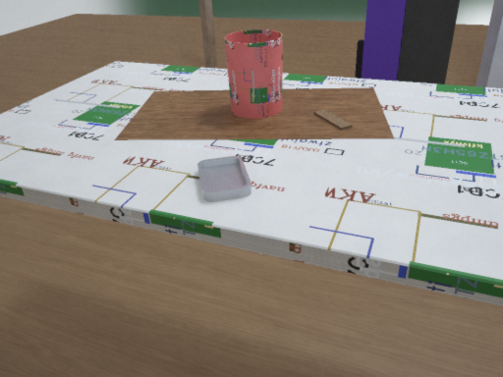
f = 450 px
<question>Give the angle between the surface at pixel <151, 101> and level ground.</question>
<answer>1 deg</answer>
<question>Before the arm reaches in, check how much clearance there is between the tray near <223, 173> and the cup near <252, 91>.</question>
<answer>0.17 meters</answer>
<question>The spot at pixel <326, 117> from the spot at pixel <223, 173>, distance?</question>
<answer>0.25 meters</answer>
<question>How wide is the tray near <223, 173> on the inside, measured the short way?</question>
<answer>0.05 meters</answer>
